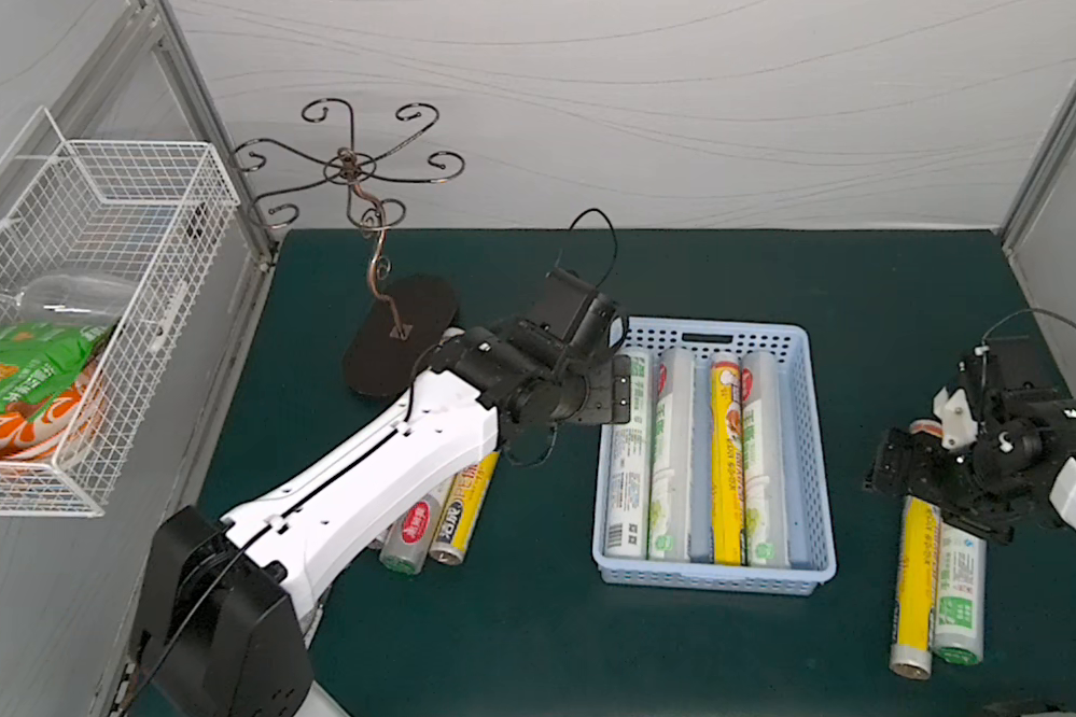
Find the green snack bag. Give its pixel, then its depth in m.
(19, 371), 0.554 m
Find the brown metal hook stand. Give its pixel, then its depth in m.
(391, 153), 0.882 m
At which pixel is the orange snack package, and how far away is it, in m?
(31, 432), 0.636 m
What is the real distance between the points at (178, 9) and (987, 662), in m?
1.187
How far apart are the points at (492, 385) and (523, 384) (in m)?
0.023
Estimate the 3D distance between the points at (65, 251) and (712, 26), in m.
0.765
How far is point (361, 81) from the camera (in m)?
1.048
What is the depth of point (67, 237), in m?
0.773
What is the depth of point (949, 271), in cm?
121.0
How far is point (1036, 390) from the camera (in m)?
0.641
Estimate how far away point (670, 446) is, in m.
0.951
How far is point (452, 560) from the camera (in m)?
0.885
